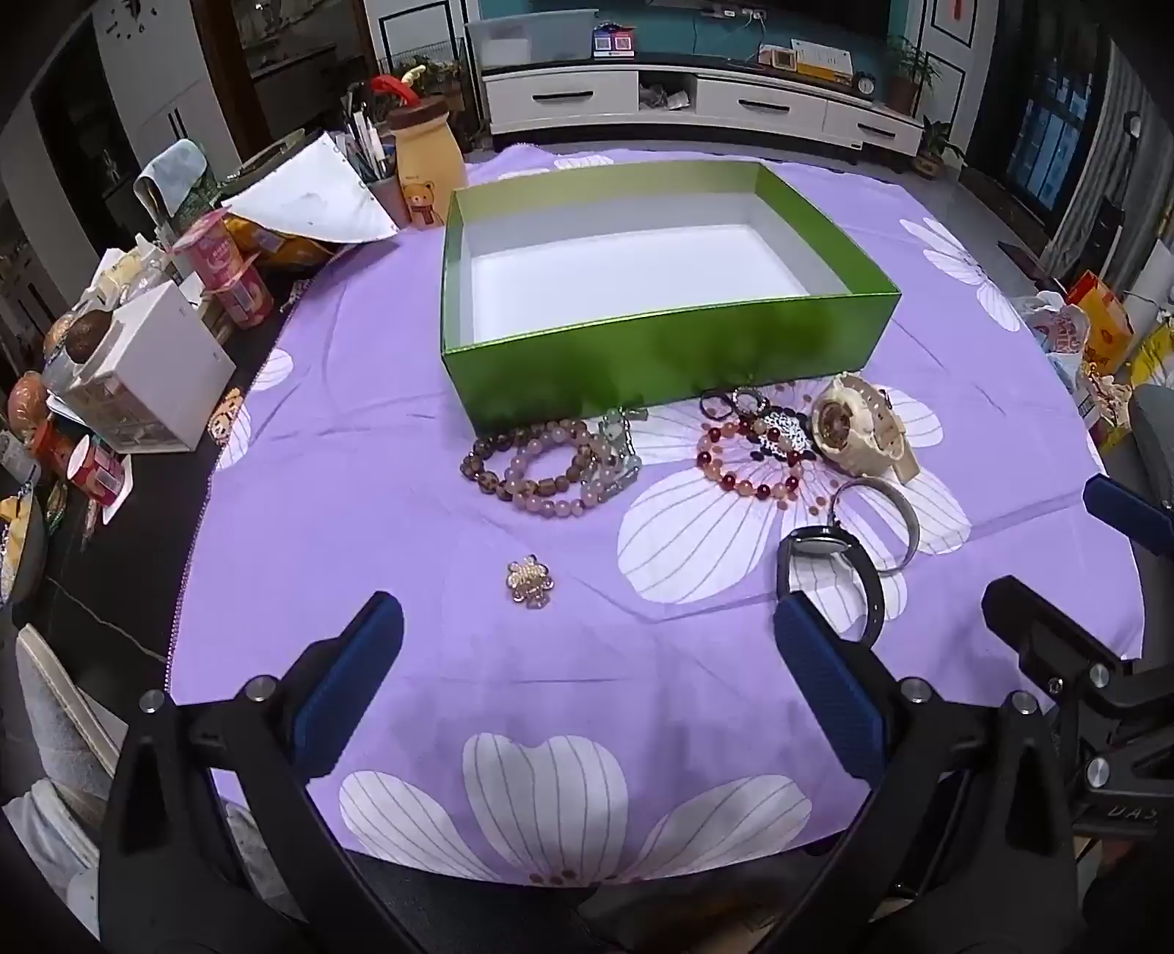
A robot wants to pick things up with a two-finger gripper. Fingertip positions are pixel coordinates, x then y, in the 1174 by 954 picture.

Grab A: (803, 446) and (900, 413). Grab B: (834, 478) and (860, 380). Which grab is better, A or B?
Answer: A

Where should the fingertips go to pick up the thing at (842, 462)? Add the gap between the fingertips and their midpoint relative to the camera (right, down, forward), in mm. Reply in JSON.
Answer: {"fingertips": [[795, 432], [905, 421]], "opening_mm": 89, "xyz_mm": [166, -24, 243]}

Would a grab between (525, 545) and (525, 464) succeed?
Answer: No

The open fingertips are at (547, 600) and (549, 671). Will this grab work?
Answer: No

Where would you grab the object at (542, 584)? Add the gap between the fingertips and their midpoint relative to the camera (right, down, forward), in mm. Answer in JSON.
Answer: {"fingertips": [[491, 601], [566, 558]], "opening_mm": 43, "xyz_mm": [-28, 56, 215]}

